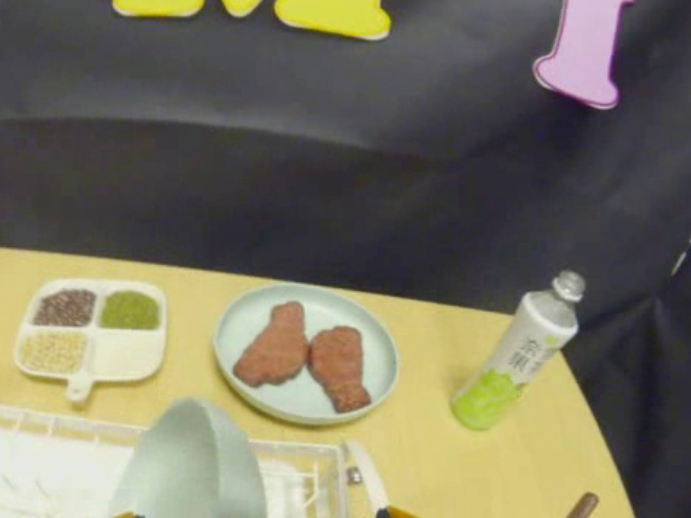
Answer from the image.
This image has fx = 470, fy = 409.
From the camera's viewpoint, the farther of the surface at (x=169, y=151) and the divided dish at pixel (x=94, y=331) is the surface at (x=169, y=151).
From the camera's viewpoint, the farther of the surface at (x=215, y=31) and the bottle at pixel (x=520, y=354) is the surface at (x=215, y=31).
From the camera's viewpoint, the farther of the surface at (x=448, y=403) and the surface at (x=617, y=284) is the surface at (x=617, y=284).
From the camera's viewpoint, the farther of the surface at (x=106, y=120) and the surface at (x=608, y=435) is the surface at (x=608, y=435).
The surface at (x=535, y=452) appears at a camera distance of 47.7 centimeters.
